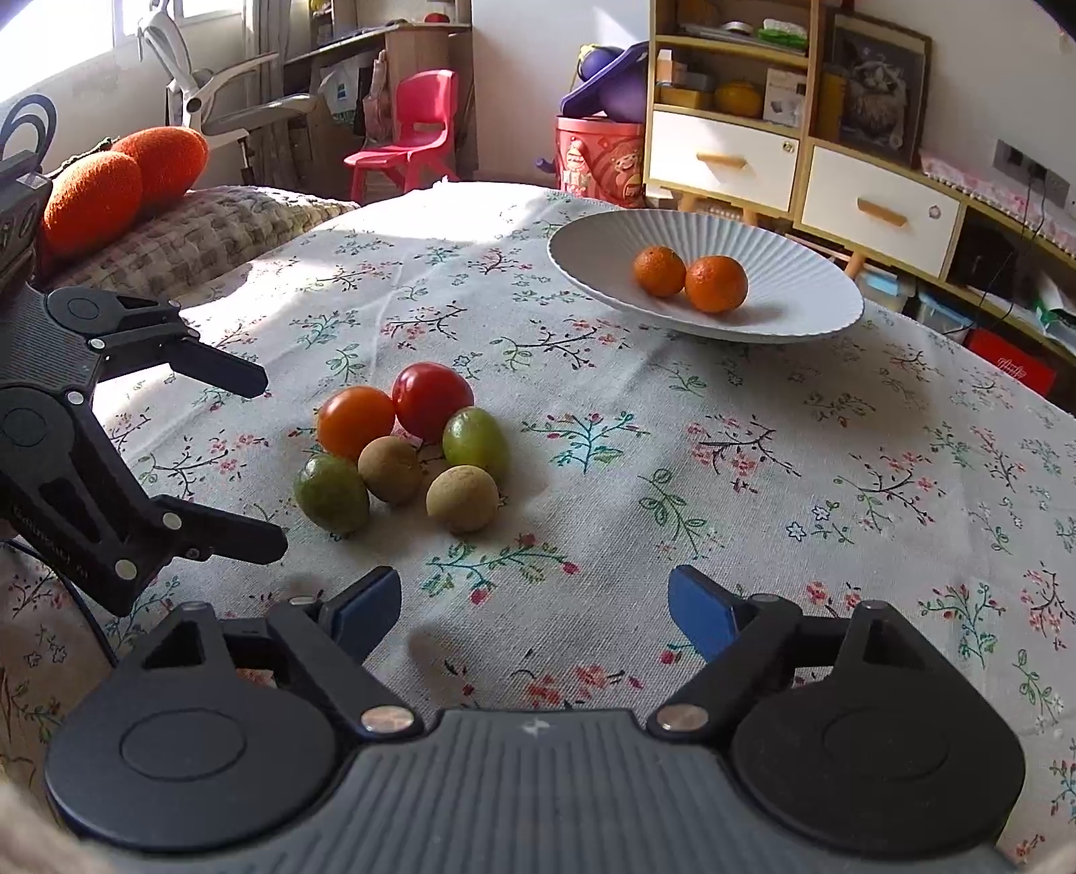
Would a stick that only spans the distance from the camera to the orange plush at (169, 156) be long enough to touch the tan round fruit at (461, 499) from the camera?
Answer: Yes.
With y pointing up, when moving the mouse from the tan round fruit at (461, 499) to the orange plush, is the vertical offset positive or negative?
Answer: Positive.
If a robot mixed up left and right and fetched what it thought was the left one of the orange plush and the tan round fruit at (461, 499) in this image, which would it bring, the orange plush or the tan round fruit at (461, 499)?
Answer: The tan round fruit.
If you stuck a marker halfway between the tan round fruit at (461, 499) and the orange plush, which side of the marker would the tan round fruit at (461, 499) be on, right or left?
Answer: Right.
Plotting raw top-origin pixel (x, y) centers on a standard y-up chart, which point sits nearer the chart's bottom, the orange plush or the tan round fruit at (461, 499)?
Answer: The orange plush.
